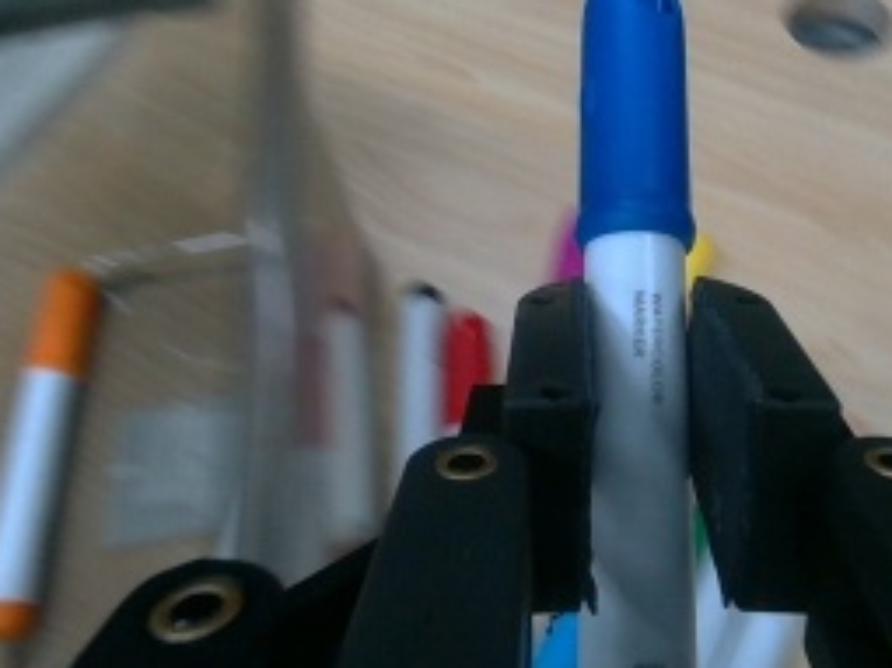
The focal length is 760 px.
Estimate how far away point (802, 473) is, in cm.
7.8
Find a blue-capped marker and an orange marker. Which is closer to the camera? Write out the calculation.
Blue-capped marker: at (638, 641), depth ≈ 8.9 cm
Orange marker: at (36, 449), depth ≈ 26.1 cm
Compare the depths: 8.9 < 26.1
Closer to the camera: blue-capped marker
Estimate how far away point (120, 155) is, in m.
0.351
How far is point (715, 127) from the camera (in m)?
0.329
